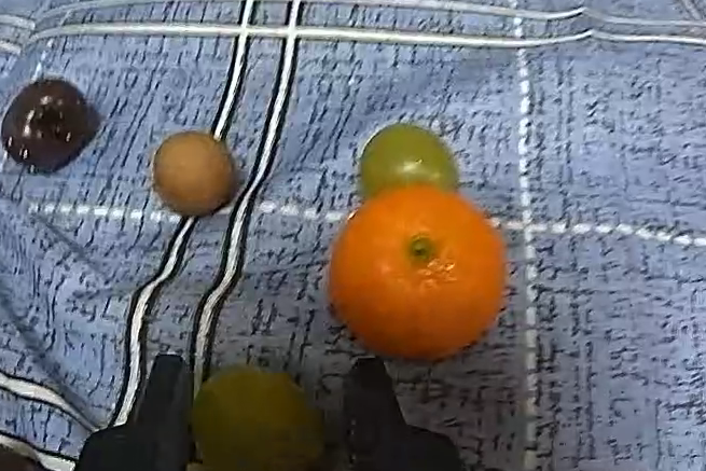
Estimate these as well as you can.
Moving the small brown fruit at (x=194, y=171) horizontally to reach the green grape: right or left?
Options: right | left

right

State whether the orange at (x=418, y=274) lies to the right or left of the small brown fruit at (x=194, y=171) as seen in the image.
Options: right | left

right

So the gripper opens to 10 mm. Is the small brown fruit at (x=194, y=171) too wide for it?
Options: No | Yes

Yes

Compared with the orange at (x=418, y=274), which side is the yellow-green fruit at (x=257, y=441) on in the image, left or right?
Options: right | left

left

Is the orange at (x=418, y=274) wider than 20 mm in width?
Options: No | Yes

Yes

Which vertical direction in the frame gets the yellow-green fruit at (x=257, y=441) over to the green grape?
Options: down | up

up

Ignoring left and right, is the orange at (x=418, y=274) up or down from the yellow-green fruit at (x=257, y=441) in the picture?
Options: down | up

up

